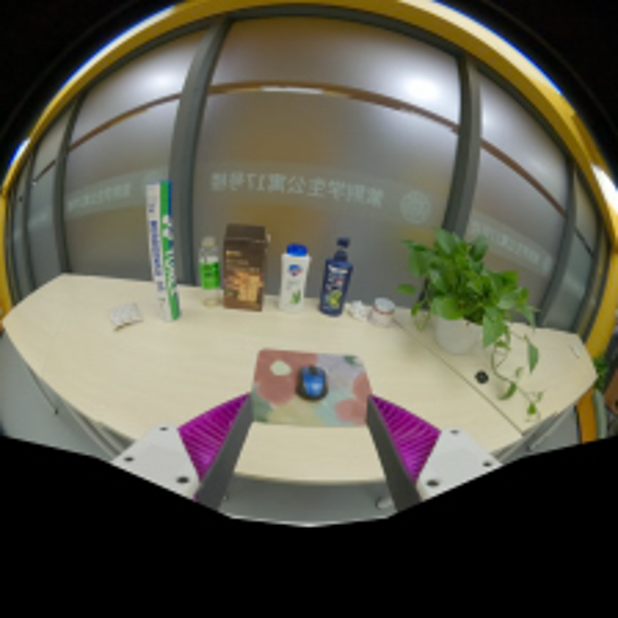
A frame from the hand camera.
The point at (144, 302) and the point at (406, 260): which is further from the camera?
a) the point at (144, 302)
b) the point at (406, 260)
b)
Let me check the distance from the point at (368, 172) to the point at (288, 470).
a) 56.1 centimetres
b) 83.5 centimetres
b)
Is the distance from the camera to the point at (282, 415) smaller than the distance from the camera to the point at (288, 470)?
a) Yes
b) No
b)
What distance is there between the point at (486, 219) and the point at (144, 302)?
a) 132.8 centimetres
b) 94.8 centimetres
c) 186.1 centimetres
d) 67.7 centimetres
a)
